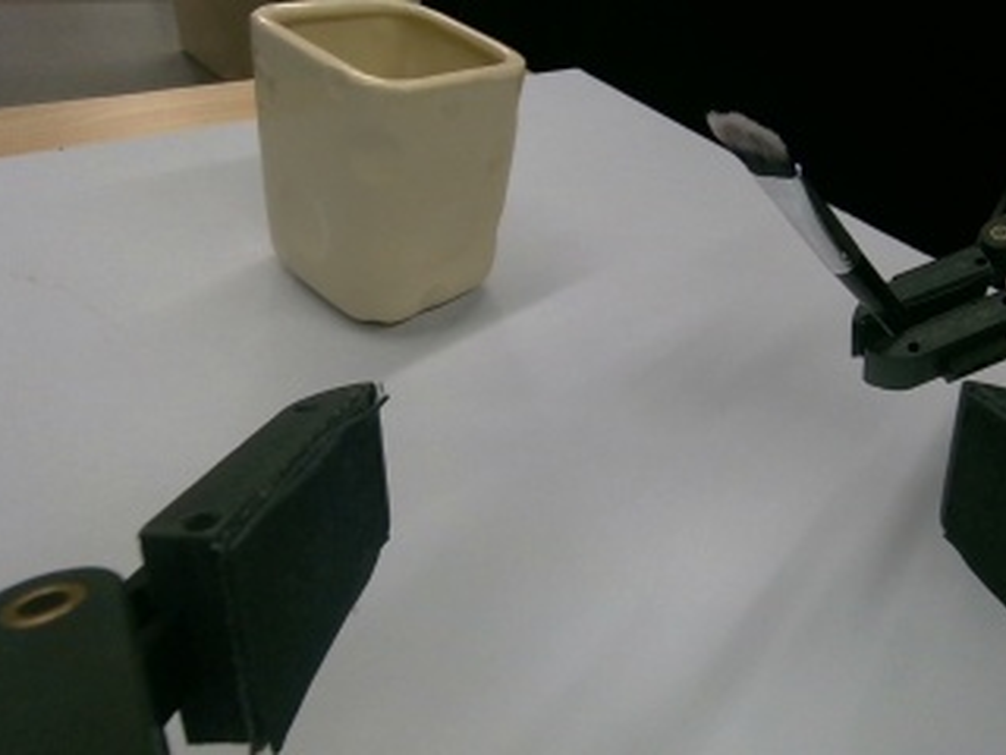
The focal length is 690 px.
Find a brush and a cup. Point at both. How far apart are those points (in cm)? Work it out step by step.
Brush: pixel (752, 143), depth ≈ 11.8 cm
Cup: pixel (388, 86), depth ≈ 22.3 cm
Gap in the image plane ≈ 11.0 cm
Depth gap = 22.3 − 11.8 = 10.5 cm
Distance = √(gap in the image plane² + depth gap²) = √(11.0² + 10.5²) = 15.2 cm
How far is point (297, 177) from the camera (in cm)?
26.1
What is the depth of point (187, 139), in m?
0.373
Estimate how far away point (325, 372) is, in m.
0.270
